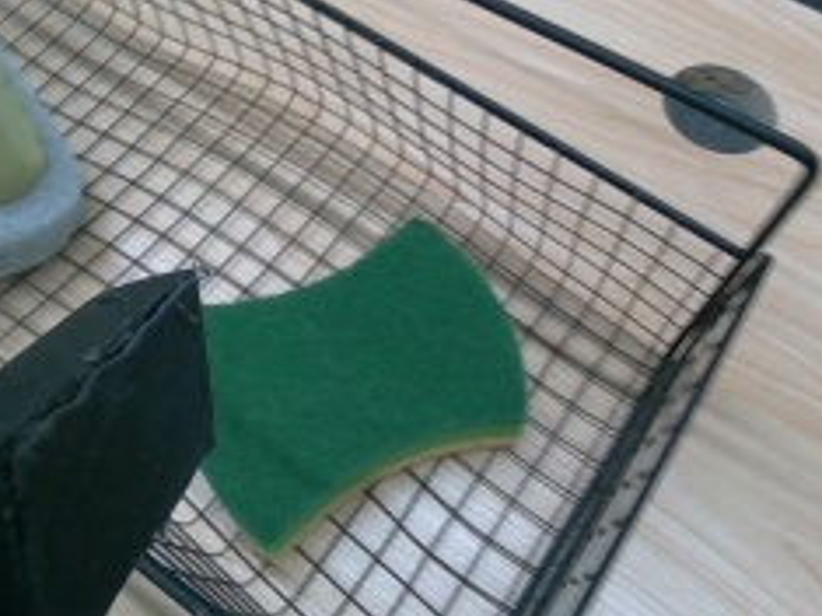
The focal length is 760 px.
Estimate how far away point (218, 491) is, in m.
0.206
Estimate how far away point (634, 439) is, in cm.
24.5
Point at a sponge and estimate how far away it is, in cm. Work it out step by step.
Position in the image: (365, 365)
Edges: (304, 289), (394, 471)
Apparent span = √((394 − 304)² + (471 − 289)²) = 203 px
True span ≈ 6.2 cm
Depth = focal length × true span / apparent span = 760 × 6.2 / 203 = 23.2 cm
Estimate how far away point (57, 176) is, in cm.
25.6
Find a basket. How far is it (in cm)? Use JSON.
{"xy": [267, 134], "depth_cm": 29.9}
